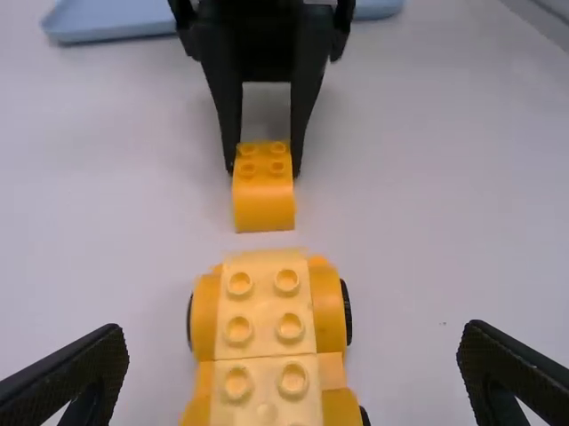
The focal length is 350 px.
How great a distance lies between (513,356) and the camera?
7.3cm

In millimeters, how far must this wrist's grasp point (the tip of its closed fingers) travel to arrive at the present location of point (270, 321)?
21

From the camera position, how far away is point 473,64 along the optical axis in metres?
0.296

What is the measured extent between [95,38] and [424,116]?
12.85 inches

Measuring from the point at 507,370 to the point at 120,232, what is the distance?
7.23 inches

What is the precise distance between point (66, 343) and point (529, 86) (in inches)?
13.64

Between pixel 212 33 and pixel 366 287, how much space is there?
5.75 inches

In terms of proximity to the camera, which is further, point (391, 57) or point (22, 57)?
point (22, 57)

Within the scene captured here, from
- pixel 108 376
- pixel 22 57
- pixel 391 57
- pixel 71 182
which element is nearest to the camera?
pixel 108 376

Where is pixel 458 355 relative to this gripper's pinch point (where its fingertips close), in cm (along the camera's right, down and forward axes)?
(4.6, 0.5, 0.2)

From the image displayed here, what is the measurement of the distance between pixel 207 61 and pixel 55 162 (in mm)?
135

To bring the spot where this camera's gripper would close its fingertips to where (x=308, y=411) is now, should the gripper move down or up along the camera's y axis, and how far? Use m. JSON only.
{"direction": "down", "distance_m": 0.020}

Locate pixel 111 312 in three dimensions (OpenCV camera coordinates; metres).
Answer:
(-0.083, 0.045, 0.159)

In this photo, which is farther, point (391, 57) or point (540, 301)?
point (391, 57)

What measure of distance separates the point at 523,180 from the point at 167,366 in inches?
8.48

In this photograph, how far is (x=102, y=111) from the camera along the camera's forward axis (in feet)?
0.883

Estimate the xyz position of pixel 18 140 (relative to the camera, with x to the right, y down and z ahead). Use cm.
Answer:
(-19.8, -5.5, 24.9)

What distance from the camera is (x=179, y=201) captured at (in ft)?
0.666

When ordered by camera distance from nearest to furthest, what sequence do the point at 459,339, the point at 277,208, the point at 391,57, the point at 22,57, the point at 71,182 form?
1. the point at 459,339
2. the point at 277,208
3. the point at 71,182
4. the point at 391,57
5. the point at 22,57

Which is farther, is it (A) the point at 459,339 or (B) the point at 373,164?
(B) the point at 373,164

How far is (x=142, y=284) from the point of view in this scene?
0.168 m

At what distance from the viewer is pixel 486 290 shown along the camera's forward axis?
0.159 m

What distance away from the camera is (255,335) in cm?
11.2

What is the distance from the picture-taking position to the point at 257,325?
0.374ft

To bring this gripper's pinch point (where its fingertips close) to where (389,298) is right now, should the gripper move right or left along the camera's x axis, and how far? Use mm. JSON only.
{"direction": "right", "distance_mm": 44}

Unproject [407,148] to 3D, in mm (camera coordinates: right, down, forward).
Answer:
(75, -44, 226)

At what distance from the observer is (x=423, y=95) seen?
0.266m
